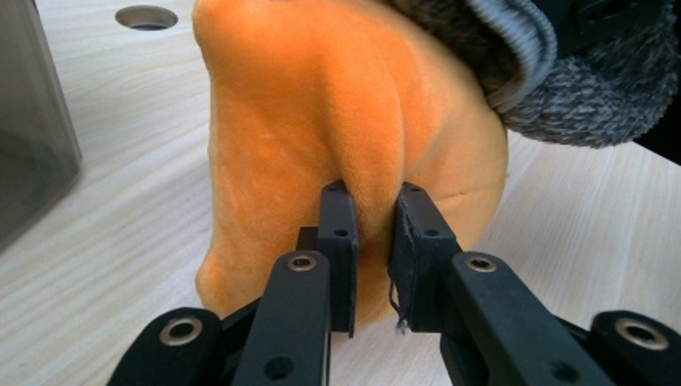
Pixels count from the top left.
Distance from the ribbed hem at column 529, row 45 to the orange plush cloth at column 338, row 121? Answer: Around 6.9 centimeters.
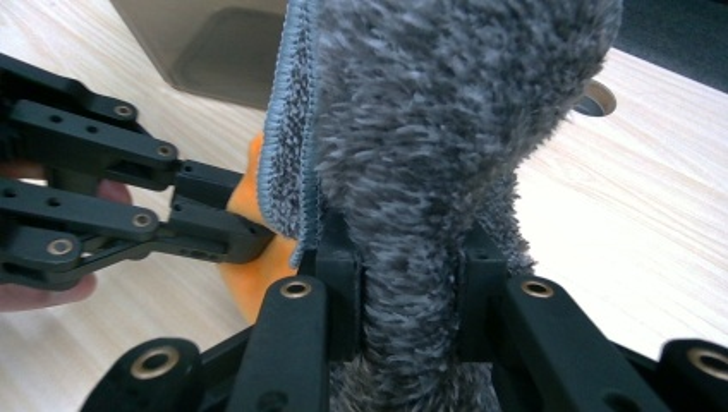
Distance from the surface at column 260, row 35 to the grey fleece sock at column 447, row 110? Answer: Around 20.3 centimeters.
